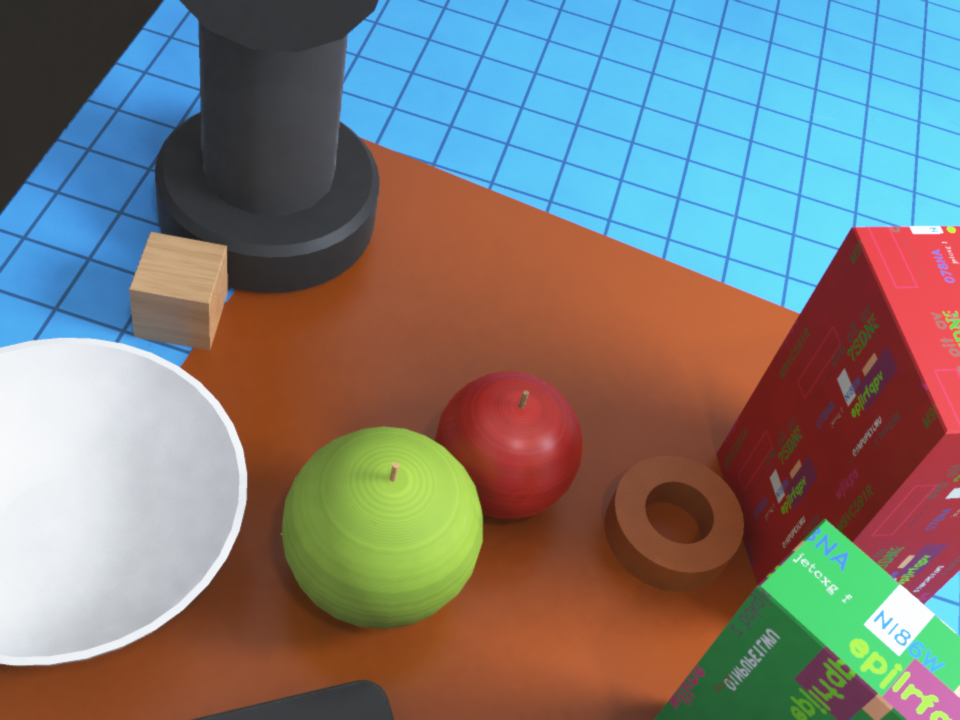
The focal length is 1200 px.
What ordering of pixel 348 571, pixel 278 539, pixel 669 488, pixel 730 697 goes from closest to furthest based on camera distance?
pixel 730 697
pixel 348 571
pixel 278 539
pixel 669 488

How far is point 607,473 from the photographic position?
57.0cm

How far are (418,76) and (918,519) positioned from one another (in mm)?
405

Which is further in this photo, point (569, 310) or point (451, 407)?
point (569, 310)

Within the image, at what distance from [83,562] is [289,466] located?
0.321ft

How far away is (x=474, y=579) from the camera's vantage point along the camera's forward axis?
1.724ft

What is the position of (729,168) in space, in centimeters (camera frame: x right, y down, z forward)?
(14.9, -11.4, 71.6)

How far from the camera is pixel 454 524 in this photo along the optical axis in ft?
1.524

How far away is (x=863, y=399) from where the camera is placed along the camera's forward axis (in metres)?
0.454

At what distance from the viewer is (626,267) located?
653 mm

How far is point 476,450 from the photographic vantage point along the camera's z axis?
505 mm

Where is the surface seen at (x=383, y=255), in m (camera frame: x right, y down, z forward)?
(-0.051, -0.055, 0.629)

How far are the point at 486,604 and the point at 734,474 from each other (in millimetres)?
137

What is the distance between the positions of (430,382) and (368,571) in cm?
15.1

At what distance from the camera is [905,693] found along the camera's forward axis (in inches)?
13.72

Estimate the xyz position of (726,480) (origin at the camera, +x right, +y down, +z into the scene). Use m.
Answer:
(0.118, 0.058, 0.576)

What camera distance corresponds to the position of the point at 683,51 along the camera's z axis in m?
0.777

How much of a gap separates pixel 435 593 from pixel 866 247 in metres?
0.210

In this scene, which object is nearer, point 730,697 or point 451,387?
point 730,697

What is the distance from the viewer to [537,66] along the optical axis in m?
0.744

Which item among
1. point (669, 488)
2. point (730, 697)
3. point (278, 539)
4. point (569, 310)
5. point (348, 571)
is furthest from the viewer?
point (569, 310)

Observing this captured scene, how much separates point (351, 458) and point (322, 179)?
0.176 m
